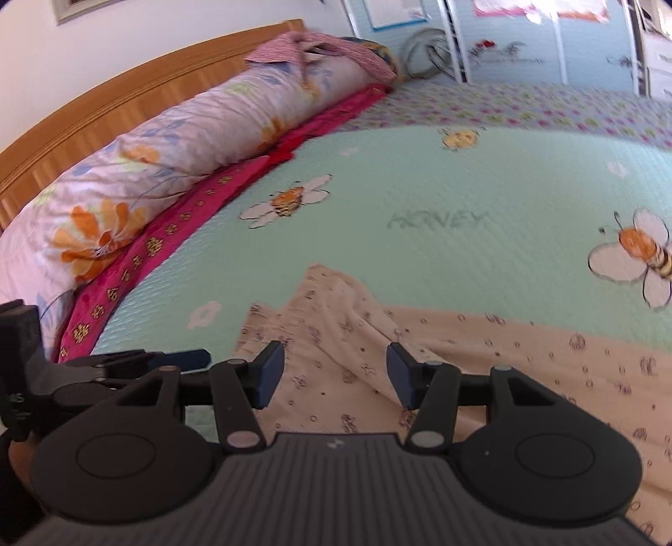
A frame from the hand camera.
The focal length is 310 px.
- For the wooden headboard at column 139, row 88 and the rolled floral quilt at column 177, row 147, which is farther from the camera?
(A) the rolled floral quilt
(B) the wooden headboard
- B
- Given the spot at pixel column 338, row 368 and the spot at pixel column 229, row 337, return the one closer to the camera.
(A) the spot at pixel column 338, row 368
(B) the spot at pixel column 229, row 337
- A
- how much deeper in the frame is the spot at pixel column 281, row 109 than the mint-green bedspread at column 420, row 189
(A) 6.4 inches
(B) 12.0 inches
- B
